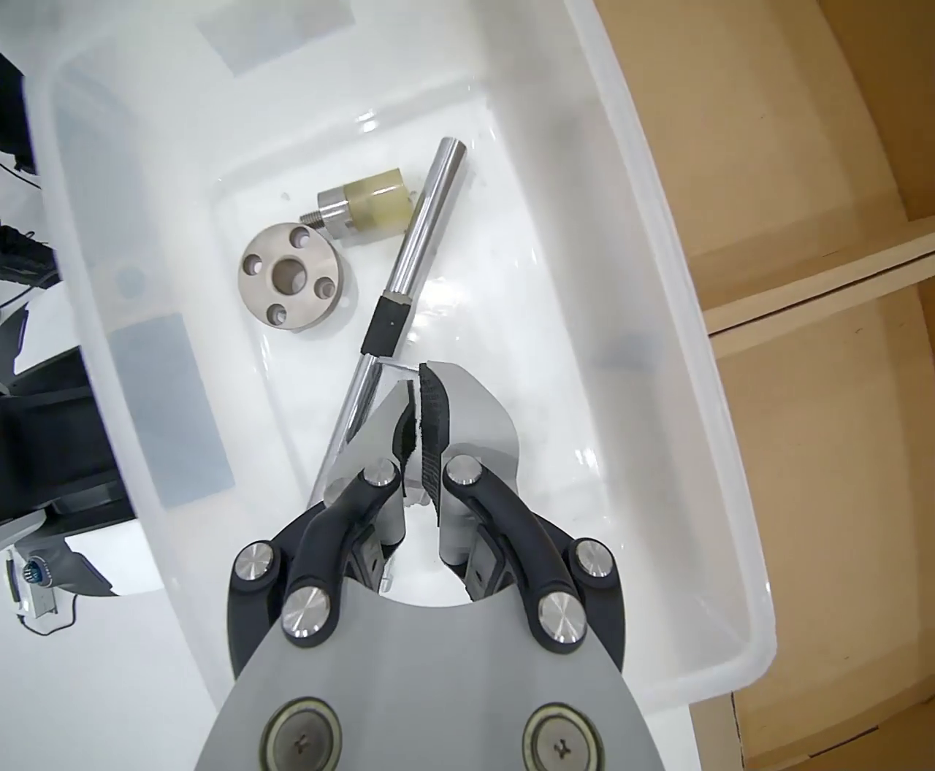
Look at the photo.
Query: Is the yellowish sleeve more than 20 mm wide, edge to edge?
Result: yep
Query: How far from the camera would you say the yellowish sleeve is in mm?
Result: 179
